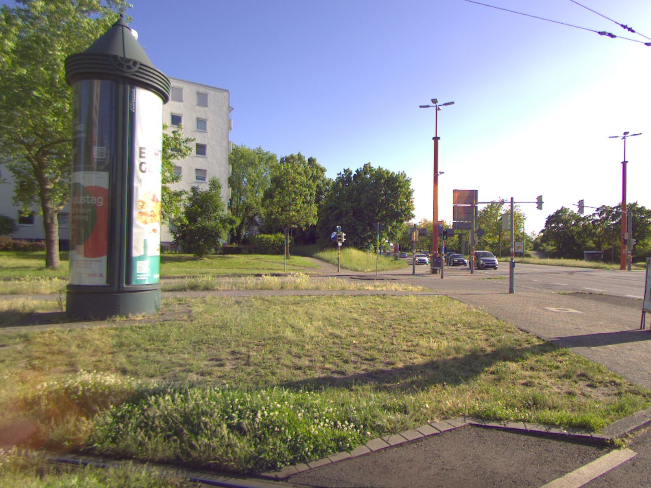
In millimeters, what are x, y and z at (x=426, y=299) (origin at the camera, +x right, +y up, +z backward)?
(2631, -1394, -10258)

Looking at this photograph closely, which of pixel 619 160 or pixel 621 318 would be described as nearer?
pixel 621 318

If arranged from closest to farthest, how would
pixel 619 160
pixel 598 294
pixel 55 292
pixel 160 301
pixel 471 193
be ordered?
1. pixel 160 301
2. pixel 55 292
3. pixel 598 294
4. pixel 471 193
5. pixel 619 160

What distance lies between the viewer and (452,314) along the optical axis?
808 centimetres

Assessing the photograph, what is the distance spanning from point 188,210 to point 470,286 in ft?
84.1

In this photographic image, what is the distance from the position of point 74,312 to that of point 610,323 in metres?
9.95

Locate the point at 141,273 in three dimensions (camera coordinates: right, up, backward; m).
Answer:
(-3.32, -0.51, -7.49)

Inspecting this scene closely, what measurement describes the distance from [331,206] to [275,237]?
11.3 meters

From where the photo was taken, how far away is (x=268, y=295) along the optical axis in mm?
9955

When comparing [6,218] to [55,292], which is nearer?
[55,292]

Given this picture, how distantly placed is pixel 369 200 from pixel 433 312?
45.4 m

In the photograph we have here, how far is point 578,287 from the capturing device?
14.8 m

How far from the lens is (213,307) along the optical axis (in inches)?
299

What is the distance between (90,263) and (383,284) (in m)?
9.15

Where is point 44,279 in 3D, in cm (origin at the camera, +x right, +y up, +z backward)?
(-748, -92, -1117)

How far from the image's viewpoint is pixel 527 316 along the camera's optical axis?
8.08 metres

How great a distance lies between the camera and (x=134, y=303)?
7277 millimetres

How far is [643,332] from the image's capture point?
6.97 metres

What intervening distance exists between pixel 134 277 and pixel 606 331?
8.44 m

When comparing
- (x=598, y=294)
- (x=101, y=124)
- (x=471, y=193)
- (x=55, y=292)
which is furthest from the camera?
(x=471, y=193)

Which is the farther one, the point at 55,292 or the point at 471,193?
the point at 471,193

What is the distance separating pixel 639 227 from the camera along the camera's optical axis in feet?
227

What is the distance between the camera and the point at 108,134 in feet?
23.3
